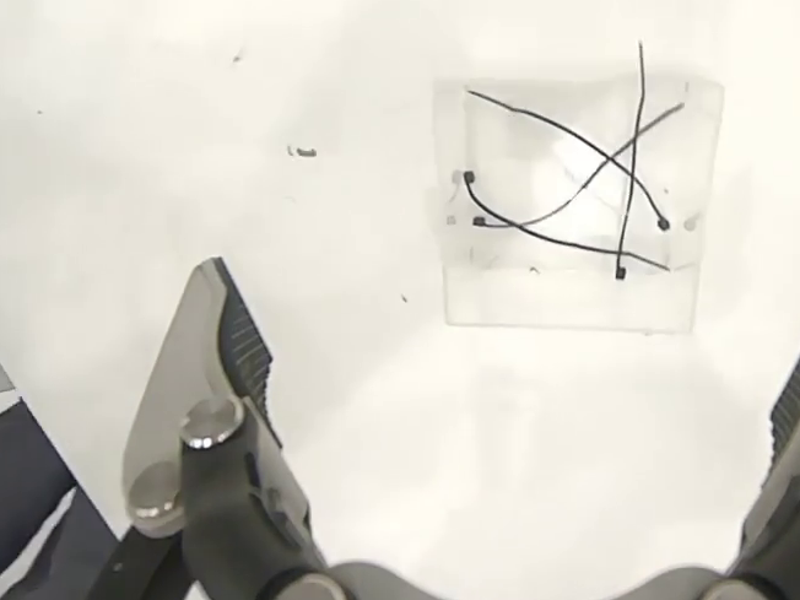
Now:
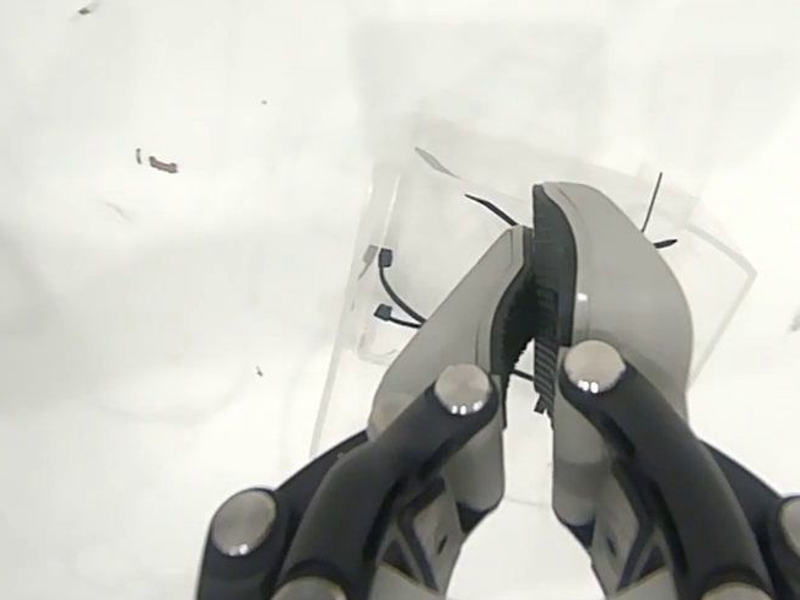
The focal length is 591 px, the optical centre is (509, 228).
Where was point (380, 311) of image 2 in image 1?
[477, 221]
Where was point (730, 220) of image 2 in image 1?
[725, 75]
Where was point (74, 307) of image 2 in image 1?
[266, 276]
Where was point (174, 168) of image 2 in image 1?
[314, 153]
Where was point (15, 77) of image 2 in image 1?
[202, 116]
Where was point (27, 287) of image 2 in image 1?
[234, 269]
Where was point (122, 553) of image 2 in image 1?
[333, 486]
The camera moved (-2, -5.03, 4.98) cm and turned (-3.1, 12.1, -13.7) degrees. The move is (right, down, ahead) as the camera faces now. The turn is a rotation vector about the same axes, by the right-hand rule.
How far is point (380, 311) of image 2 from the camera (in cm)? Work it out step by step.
Match in image 1: (477, 221)
Lens distortion: small
Without the rotation = (477, 221) rotated by (3.1, -12.1, 13.7) degrees = (356, 165)
Parallax in y = 165 − 311 = -146 px
Pixels from centre = 165 − 228 = -63 px
Depth = (focal length × move down − pixels from centre × move ahead) / parallax = (591 × (-5.03) − (-63) × 4.98) / (-146) = (-2972.73 − (-313.74)) / (-146) = -2658.99 / (-146) = 18.2 cm
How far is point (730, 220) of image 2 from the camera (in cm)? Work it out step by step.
Match in image 1: (725, 75)
Lens distortion: small
Without the rotation = (725, 75) rotated by (3.1, -12.1, 13.7) degrees = (627, 89)
Parallax in y = 89 − 220 = -131 px
Pixels from centre = 89 − 228 = -139 px
Depth = (focal length × move down − pixels from centre × move ahead) / parallax = (591 × (-5.03) − (-139) × 4.98) / (-131) = (-2972.73 − (-692.22)) / (-131) = -2280.51 / (-131) = 17.4 cm
